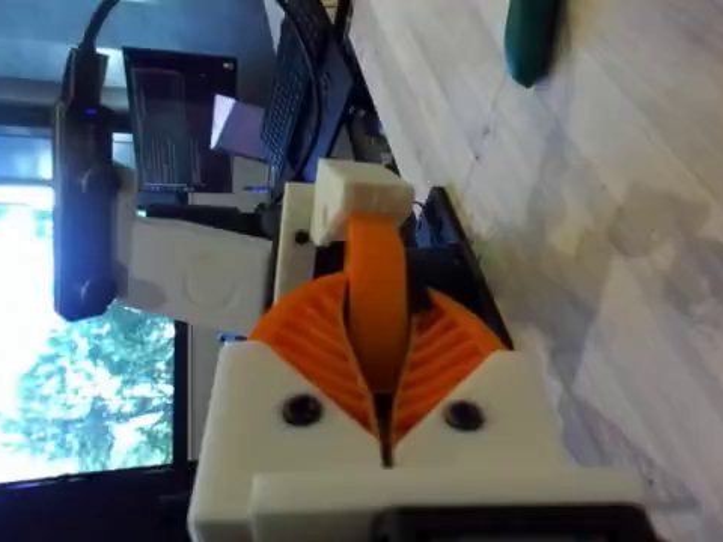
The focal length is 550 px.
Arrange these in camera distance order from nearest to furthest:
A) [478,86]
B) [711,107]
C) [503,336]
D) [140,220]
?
1. [711,107]
2. [140,220]
3. [503,336]
4. [478,86]

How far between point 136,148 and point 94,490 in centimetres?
118.8

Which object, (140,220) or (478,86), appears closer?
(140,220)

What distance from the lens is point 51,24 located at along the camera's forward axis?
9.527 feet

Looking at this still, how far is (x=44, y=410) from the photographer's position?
2.887 meters

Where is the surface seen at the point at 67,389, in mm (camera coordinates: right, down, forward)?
(-1552, 625, 2950)

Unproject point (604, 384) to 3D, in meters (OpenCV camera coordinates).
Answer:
(0.149, 0.070, 0.335)

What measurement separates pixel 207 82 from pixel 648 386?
1928mm

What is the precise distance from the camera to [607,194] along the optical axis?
1.092 ft

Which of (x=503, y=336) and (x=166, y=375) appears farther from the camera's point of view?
(x=166, y=375)

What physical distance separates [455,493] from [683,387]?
0.232 meters

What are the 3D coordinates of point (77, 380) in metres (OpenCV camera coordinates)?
(-1.512, 0.583, 2.979)

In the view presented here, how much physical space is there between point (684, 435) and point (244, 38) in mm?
3197

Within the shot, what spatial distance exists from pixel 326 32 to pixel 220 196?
4.800 feet

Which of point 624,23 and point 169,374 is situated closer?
point 624,23

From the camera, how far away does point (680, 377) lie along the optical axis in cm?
28.3

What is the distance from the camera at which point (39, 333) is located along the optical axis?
118.95 inches

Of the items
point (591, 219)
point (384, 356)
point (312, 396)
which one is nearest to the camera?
point (312, 396)

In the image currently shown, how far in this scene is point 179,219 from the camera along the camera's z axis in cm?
34.0

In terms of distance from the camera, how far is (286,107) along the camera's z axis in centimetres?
114.1

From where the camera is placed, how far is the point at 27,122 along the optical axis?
3203 mm

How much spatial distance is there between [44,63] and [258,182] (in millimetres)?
1754

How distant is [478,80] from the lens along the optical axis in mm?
484
